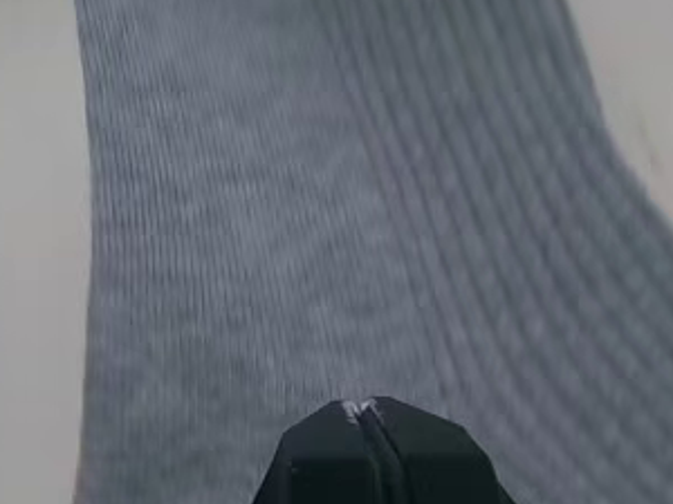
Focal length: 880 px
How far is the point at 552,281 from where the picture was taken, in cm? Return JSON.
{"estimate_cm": 11.8}
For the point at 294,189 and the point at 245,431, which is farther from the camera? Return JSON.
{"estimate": "point at 294,189"}
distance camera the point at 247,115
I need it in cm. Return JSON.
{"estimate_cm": 13.9}
